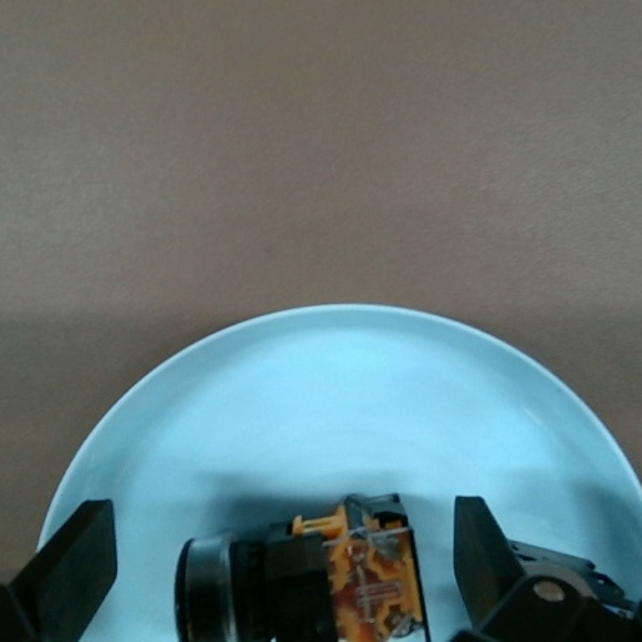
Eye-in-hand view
Centering the tool tip on the orange switch at pixel (349,584) calls for a sideways translation of 0.7 inches to the right.
